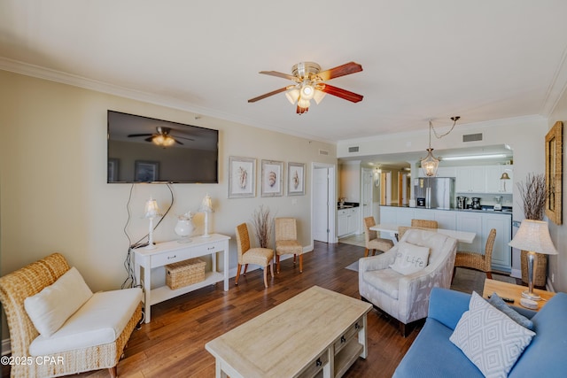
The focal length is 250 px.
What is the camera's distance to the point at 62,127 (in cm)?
253

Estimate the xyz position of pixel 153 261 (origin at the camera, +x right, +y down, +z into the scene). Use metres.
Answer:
(-1.45, 0.81, 2.76)

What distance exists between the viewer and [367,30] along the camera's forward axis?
175 cm

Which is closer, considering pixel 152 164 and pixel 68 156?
pixel 68 156

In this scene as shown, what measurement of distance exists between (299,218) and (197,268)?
8.39 feet

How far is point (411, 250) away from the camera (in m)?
2.99

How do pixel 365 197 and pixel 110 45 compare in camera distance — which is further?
pixel 365 197

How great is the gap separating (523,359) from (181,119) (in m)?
3.88

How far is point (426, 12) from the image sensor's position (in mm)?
1574

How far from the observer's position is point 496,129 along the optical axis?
414 centimetres

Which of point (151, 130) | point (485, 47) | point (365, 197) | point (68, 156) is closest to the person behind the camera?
point (485, 47)

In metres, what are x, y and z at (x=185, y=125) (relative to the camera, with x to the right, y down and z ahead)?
(-1.33, -0.87, 3.37)

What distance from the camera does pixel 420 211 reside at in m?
5.45

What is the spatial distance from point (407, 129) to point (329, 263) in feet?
9.80

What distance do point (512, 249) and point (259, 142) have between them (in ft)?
15.7

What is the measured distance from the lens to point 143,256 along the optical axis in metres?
2.72

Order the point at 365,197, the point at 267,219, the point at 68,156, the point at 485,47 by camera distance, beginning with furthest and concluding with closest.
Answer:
1. the point at 365,197
2. the point at 267,219
3. the point at 68,156
4. the point at 485,47

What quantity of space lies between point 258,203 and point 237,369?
3.10 metres

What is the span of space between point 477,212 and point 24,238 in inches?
262

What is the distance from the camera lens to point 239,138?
4133 mm

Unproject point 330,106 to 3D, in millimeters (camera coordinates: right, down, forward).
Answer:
(652, -1155, 3469)

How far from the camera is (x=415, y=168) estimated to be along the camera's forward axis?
23.2ft

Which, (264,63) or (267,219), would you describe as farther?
(267,219)
